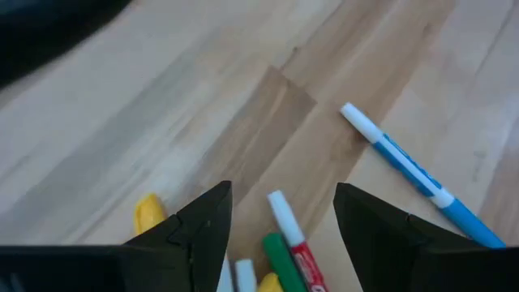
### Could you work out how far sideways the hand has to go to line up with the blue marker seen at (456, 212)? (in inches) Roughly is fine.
About 4 inches right, I think.

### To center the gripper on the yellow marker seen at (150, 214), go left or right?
Pretty sure it's left.

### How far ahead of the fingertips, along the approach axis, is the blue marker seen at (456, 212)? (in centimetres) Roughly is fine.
Something like 4 centimetres.

